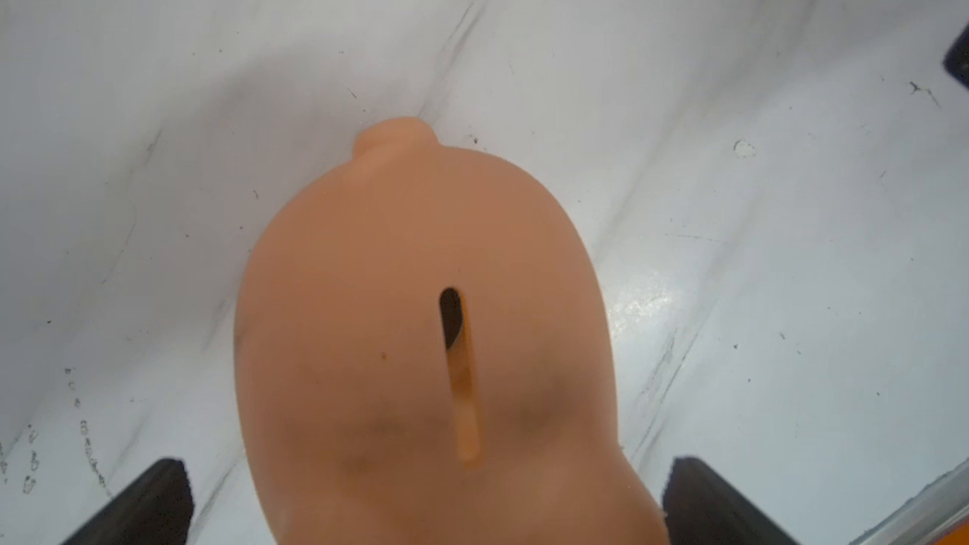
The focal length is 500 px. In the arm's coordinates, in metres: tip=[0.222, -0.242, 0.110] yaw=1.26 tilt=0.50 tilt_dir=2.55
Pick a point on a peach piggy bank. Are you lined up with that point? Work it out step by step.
Peach piggy bank: pixel (454, 494)
Where the gripper would land: (431, 489)
Error right in the picture ≈ 0.003 m
Error up in the picture ≈ 0.000 m
Picture right, in the arm's axes = (cos(yaw), sin(yaw)) = (cos(1.26), sin(1.26)) = (0.306, 0.952)
Picture up, in the arm's axes = (-sin(yaw), cos(yaw)) = (-0.952, 0.306)
Move = error right × picture right + error up × picture up = 0.003 × (0.306, 0.952) + 0.000 × (-0.952, 0.306) = (0.001, 0.003) m
New position = tip + move = (0.222, -0.242) + (0.001, 0.003) = (0.223, -0.239) m
Length of the move = √(0.001² + 0.003²) = 0.003 m
Lined up (within 0.02 m)? 0.003 < 0.02, so yes
